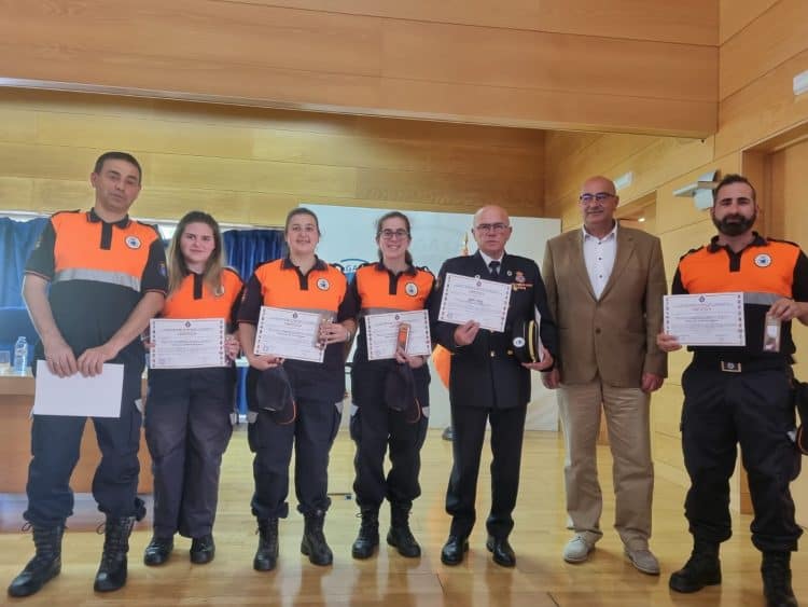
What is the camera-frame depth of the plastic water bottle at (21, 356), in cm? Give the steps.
Opposite edges: (20, 336), (20, 375)
True size across the line of sight ~ 26.9 cm
Apparent size = 375 - 336 = 39 px
Focal length ~ 590 px
Distance = focal length * true size / apparent size = 590 * 26.9 / 39 = 406.9 cm
